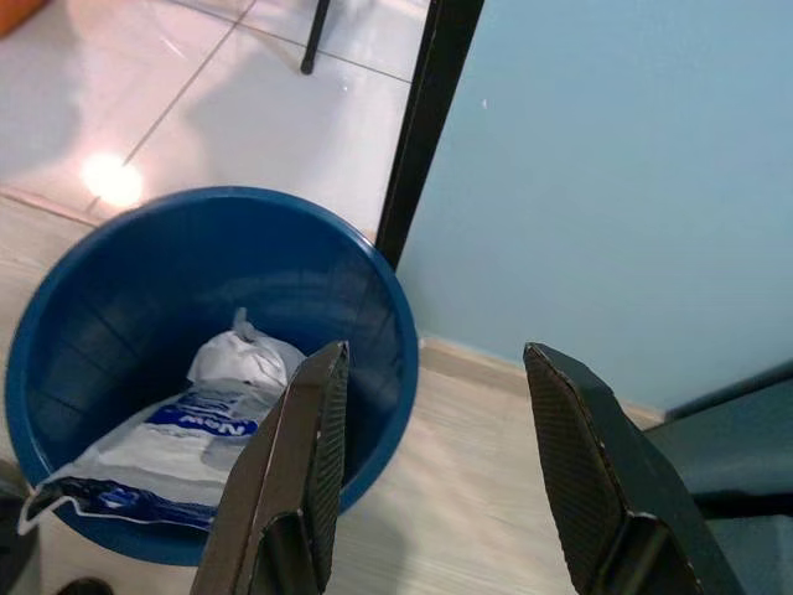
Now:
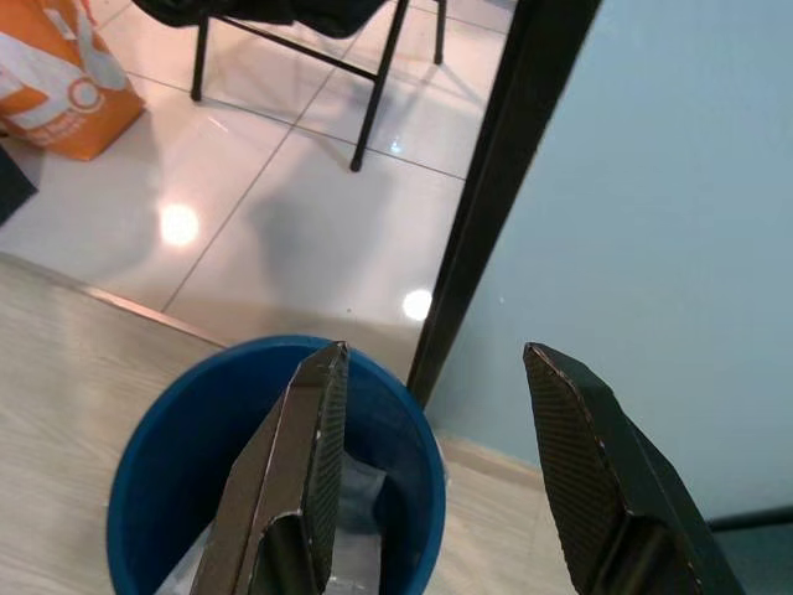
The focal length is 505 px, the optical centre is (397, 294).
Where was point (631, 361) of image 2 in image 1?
[625, 178]
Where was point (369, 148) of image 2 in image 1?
[321, 51]
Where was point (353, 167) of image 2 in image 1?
[304, 70]
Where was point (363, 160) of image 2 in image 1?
[315, 63]
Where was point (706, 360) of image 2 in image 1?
[711, 161]
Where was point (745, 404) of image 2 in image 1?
[744, 225]
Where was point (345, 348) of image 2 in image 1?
on the gripper
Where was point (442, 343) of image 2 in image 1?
[411, 188]
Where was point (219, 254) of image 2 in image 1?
[154, 154]
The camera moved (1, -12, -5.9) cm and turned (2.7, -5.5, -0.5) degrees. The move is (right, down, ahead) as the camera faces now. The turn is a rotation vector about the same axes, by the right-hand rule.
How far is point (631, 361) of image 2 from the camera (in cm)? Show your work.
In image 1: (625, 178)
Lens distortion: small
With the camera's turn undone = (625, 178) rotated by (-2.7, 5.5, 0.5) degrees = (685, 200)
Shift in y = 200 − 361 = -161 px
Pixels from centre = 200 − 294 = -94 px
Depth = (focal length × move down − pixels from centre × move ahead) ÷ shift = (505 × (-12) − (-94) × (-5.9)) ÷ (-161) = (-6060 − 554.6) ÷ (-161) = -6614.6 ÷ (-161) = 41.1 cm
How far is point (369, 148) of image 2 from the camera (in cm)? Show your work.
In image 1: (321, 51)
Lens distortion: small
With the camera's turn undone = (321, 51) rotated by (-2.7, 5.5, 0.5) degrees = (373, 81)
Shift in y = 81 − 148 = -67 px
Pixels from centre = 81 − 294 = -213 px
Depth = (focal length × move down − pixels from centre × move ahead) ÷ shift = (505 × (-12) − (-213) × (-5.9)) ÷ (-67) = (-6060 − 1256.7) ÷ (-67) = -7316.7 ÷ (-67) = 109.2 cm
